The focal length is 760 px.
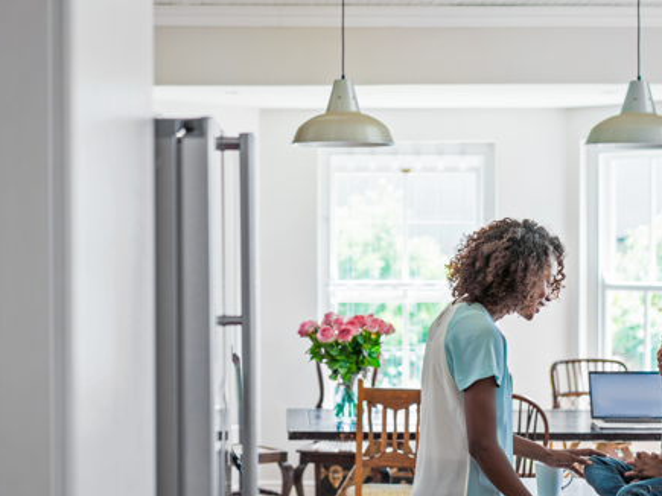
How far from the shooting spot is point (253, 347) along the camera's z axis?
132 cm

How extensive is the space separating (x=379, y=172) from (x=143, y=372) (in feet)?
13.4

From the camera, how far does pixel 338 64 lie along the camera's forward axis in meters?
3.98

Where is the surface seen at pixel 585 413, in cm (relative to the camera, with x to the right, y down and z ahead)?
(126, 82, 386)

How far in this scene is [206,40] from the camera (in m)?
3.94

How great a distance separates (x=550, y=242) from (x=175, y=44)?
2718mm

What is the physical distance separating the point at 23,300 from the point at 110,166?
0.75ft

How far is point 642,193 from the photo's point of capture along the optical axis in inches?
194

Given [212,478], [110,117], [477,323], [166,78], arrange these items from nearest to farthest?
[110,117]
[212,478]
[477,323]
[166,78]

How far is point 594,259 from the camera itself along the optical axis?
501 centimetres

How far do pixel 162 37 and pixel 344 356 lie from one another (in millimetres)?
1890

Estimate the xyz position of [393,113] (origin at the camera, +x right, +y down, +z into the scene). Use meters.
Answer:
(0.40, -0.88, 5.04)

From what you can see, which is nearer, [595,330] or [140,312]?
[140,312]

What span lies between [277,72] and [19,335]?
3.30 m

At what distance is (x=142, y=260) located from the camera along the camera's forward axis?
1.16 m

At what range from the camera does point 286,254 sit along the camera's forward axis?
4988 millimetres

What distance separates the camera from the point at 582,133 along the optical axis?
16.5 feet

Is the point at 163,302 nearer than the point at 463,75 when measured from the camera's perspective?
Yes

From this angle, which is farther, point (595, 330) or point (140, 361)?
point (595, 330)

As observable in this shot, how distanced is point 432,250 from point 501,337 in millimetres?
3525

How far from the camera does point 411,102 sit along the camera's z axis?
4740 millimetres

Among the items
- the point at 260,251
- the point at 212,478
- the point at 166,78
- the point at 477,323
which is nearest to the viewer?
the point at 212,478

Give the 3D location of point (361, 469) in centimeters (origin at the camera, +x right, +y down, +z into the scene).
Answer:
(12, 90, 309)
